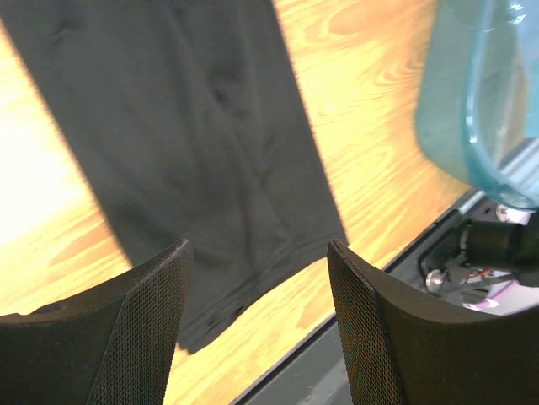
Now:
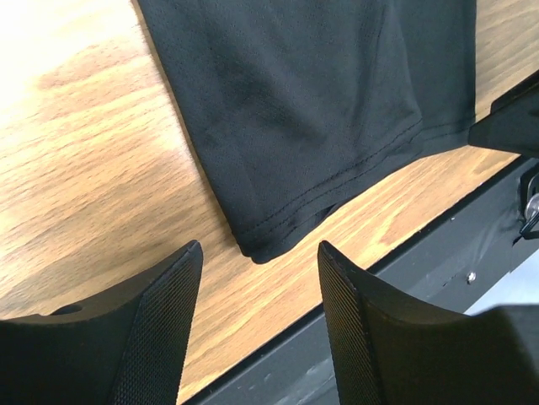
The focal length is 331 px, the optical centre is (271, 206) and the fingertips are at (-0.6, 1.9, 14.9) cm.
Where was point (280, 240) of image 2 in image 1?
[202, 336]
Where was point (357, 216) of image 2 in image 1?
[271, 310]
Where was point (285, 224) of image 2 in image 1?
[205, 325]
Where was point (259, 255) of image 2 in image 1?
[191, 348]
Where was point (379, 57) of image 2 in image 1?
[254, 212]
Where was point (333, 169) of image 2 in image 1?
[238, 282]
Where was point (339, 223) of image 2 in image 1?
[256, 317]
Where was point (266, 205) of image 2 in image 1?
[191, 313]
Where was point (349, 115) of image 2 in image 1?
[243, 247]
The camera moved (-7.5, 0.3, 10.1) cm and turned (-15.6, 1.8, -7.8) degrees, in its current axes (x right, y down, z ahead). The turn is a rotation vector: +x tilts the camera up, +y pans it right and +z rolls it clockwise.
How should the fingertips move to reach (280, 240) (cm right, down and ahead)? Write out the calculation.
Match in image 1: (202, 336)
Lens distortion: small
Corrected for the turn = (202, 336) rotated by (15.6, -1.8, 7.8) degrees = (185, 230)
Shift in x = 185 - 280 = -95 px
Pixels from centre = 185 - 271 = -86 px
Depth = (focal length × move right - pixels from centre × move ahead) / shift = (331 × (-7.5) - (-86) × 10.1) / (-95) = (-2482.5 - (-868.6)) / (-95) = -1613.9 / (-95) = 17.0 cm
Right of the camera = (x - centre x) × depth / focal length = (280 - 271) × 17.0 / 331 = 0.5 cm
Down from the camera = (y - centre y) × depth / focal length = (240 - 206) × 17.0 / 331 = 1.7 cm
Offset = (right, down, depth) - fingertips = (0.5, 1.7, 17.0) - (-0.6, 1.9, 14.9) = (1.1, -0.2, 2.1) cm
Between the fingers? maybe
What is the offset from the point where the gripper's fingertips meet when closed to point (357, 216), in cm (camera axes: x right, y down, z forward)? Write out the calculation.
Match in image 1: (271, 310)
Lens distortion: small
Corrected for the turn = (271, 310) rotated by (15.6, -1.8, 7.8) degrees = (253, 215)
Shift in x = 253 - 357 = -104 px
Pixels from centre = 253 - 271 = -18 px
Depth = (focal length × move right - pixels from centre × move ahead) / shift = (331 × (-7.5) - (-18) × 10.1) / (-104) = (-2482.5 - (-181.8)) / (-104) = -2300.7 / (-104) = 22.1 cm
Right of the camera = (x - centre x) × depth / focal length = (357 - 271) × 22.1 / 331 = 5.7 cm
Down from the camera = (y - centre y) × depth / focal length = (216 - 206) × 22.1 / 331 = 0.7 cm
Offset = (right, down, depth) - fingertips = (5.7, 0.7, 22.1) - (-0.6, 1.9, 14.9) = (6.3, -1.2, 7.2) cm
Between the fingers? no
